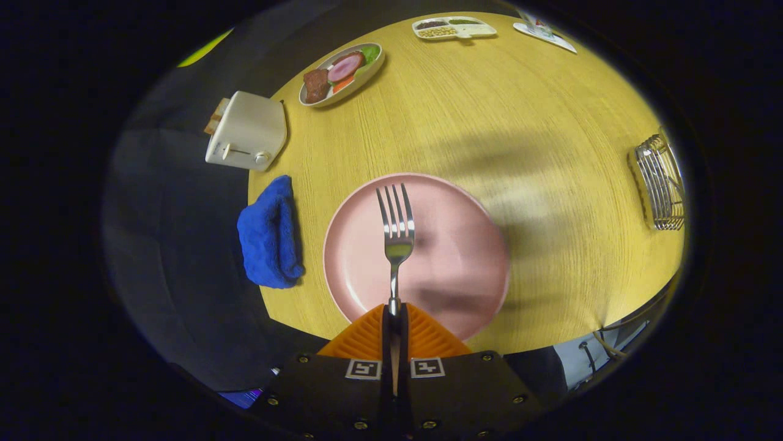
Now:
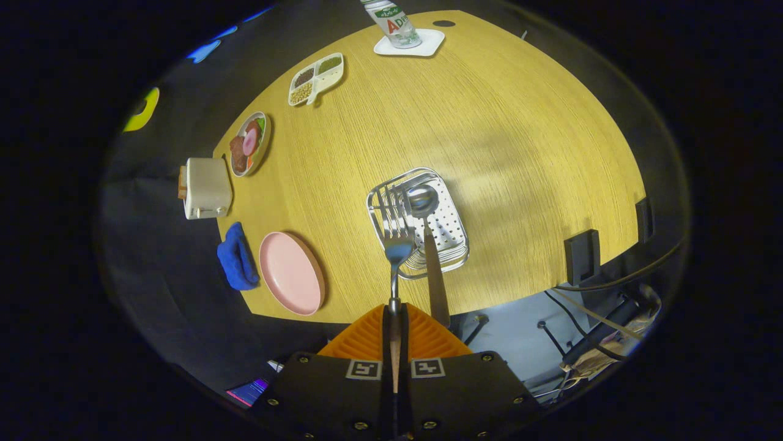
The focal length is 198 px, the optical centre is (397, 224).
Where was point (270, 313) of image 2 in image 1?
[305, 326]
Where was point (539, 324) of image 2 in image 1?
[580, 346]
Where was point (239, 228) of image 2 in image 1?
[286, 185]
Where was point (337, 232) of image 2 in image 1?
[545, 190]
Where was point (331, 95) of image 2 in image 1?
[486, 40]
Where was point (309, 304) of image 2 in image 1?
hidden
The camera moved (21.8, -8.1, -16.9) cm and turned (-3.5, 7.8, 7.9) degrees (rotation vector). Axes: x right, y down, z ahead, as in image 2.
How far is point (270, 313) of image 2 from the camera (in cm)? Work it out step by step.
Match in image 1: (305, 326)
Lens distortion: too large to triangulate
Depth by eye ≈ 45.5 cm
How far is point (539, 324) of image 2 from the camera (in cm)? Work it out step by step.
Match in image 1: (580, 346)
Lens distortion: too large to triangulate
Depth by eye ≈ 82.1 cm
